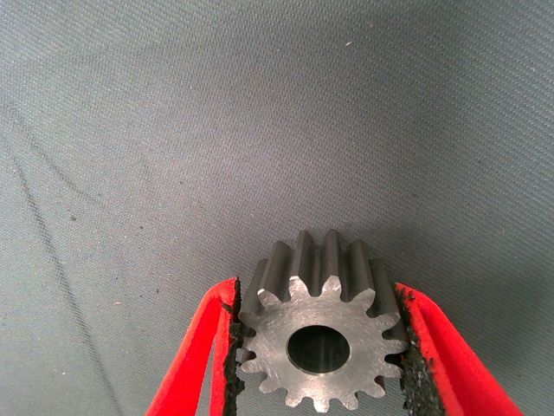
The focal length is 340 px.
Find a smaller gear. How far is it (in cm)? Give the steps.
Pixel: (320, 347)
Endpoints: (246, 325), (399, 317)
Apparent span = √((399 − 246)² + (325 − 317)²) = 153 px
Real span ≈ 3.5 cm
Distance = focal length × real span / apparent span = 340 × 3.5 / 153 = 7.8 cm
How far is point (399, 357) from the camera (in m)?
0.081
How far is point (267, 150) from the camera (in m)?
0.091
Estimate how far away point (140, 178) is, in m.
0.101
